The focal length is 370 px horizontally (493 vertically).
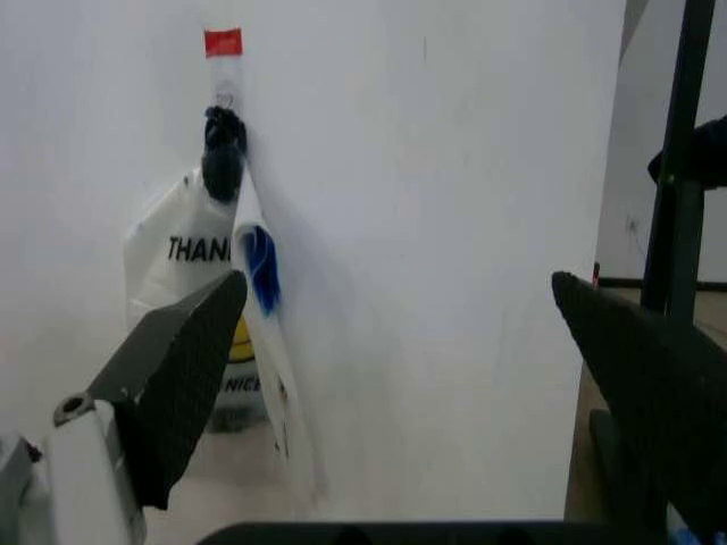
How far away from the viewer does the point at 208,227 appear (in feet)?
1.645

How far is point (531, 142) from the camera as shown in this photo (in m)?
0.495

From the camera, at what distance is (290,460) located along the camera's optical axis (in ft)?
1.752

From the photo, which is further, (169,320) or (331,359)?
(331,359)

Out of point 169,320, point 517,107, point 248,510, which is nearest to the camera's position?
point 169,320

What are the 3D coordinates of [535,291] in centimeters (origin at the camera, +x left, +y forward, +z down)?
(-25.2, 52.3, 2.0)

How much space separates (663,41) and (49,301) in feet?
8.904

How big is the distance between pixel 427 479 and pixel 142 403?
57.0cm

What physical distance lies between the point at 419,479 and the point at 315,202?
0.357 m

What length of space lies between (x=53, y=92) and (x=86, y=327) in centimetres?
25.5

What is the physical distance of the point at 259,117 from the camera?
50.4 cm

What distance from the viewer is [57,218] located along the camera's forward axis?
53.7cm

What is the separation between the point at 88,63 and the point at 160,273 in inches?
9.24

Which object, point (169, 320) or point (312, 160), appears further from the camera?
point (312, 160)

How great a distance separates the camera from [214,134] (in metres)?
0.480

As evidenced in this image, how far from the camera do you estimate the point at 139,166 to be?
51.9 cm

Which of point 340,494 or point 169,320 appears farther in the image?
point 340,494

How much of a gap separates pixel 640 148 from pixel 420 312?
2.348 m

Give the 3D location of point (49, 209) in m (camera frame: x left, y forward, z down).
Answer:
(0.452, 0.535, -0.068)

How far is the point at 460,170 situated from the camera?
50.4cm

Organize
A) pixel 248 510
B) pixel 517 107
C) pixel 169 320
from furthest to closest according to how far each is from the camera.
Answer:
pixel 248 510 > pixel 517 107 > pixel 169 320

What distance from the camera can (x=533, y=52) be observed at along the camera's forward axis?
1.572 ft

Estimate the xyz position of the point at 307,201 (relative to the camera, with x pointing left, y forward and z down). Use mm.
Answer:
(72, 517, -74)
